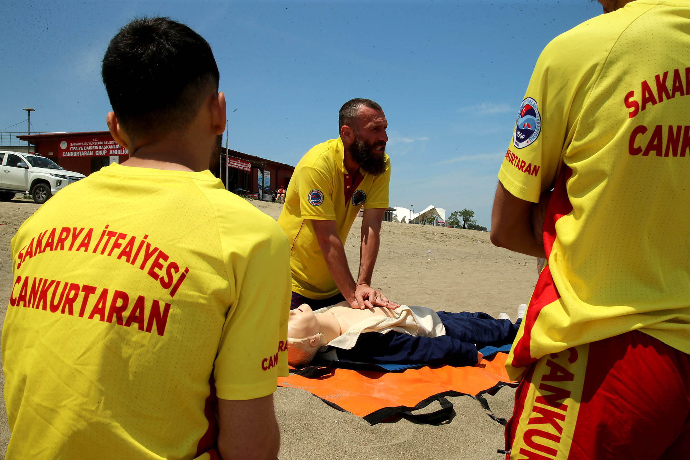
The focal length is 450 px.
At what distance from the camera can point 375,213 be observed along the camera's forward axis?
4250mm

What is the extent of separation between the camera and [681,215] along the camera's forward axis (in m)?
1.08

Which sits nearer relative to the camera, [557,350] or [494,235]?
[557,350]

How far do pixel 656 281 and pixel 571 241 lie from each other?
209mm

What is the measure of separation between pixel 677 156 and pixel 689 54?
24cm

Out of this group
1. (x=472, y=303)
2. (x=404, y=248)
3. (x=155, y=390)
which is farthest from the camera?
(x=404, y=248)

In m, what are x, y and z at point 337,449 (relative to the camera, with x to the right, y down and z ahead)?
(-0.04, 1.11, 2.29)

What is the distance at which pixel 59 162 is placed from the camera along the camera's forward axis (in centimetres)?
2611

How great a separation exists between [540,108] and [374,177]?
2.97 metres

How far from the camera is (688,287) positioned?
1.09 metres

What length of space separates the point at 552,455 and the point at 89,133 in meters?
28.8

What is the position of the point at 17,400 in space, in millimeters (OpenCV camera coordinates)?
(-745, 388, 1025)

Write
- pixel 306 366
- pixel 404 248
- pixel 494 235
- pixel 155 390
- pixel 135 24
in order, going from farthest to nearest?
pixel 404 248
pixel 306 366
pixel 494 235
pixel 135 24
pixel 155 390

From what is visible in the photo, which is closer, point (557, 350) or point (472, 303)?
point (557, 350)

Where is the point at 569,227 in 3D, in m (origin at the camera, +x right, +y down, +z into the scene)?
(0.57, -0.01, 1.15)

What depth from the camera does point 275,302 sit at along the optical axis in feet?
3.36

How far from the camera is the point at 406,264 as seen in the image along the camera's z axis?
10.3m

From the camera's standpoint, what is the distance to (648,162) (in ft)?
3.49

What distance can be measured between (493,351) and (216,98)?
11.8 ft

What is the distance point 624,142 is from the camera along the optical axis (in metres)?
1.07

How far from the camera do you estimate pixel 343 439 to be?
7.84 feet

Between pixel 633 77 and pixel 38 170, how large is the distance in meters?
16.5

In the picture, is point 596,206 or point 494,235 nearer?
point 596,206
